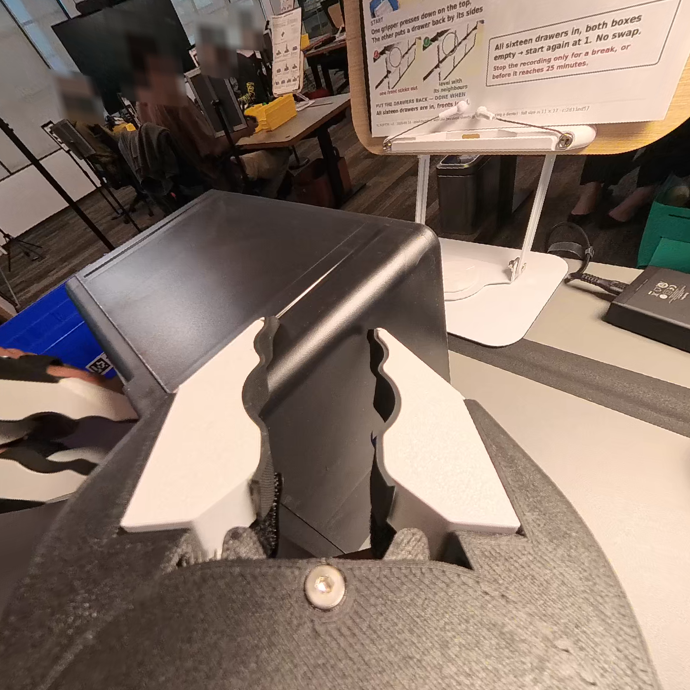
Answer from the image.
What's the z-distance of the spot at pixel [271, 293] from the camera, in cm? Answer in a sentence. The depth is 16.9 centimeters.
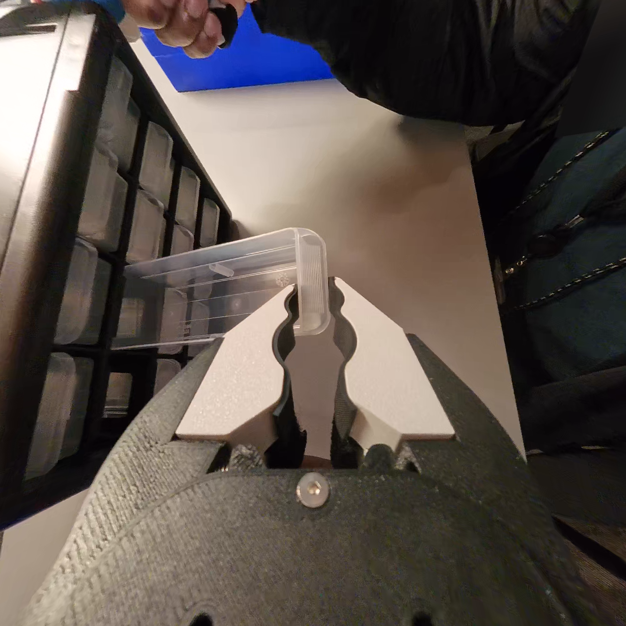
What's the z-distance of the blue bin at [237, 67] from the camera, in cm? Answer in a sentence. The depth is 36.9 centimeters.
